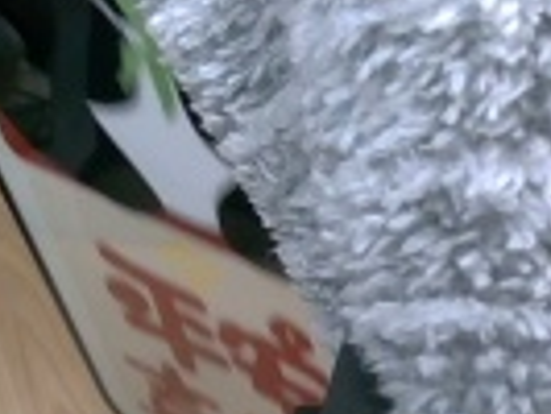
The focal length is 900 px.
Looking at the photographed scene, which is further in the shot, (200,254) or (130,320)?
(130,320)

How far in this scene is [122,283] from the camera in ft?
0.98

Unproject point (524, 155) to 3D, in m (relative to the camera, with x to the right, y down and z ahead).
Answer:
(0.019, -0.004, 0.066)

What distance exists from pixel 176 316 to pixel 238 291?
0.04 meters

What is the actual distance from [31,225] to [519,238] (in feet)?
0.85

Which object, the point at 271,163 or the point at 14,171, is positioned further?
the point at 14,171

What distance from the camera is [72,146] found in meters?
0.26

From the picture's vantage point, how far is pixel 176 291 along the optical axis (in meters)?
0.28

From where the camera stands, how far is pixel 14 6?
0.23m

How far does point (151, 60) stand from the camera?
215 mm

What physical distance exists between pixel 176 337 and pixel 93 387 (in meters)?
0.12

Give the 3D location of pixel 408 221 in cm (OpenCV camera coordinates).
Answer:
(1.0, 0.1, 7.1)

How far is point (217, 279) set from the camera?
26.2cm

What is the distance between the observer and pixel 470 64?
0.220 feet

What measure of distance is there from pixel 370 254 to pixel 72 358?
363mm

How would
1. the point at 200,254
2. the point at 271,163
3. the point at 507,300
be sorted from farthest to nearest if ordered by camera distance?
the point at 200,254, the point at 271,163, the point at 507,300

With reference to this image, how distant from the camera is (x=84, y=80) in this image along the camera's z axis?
237mm
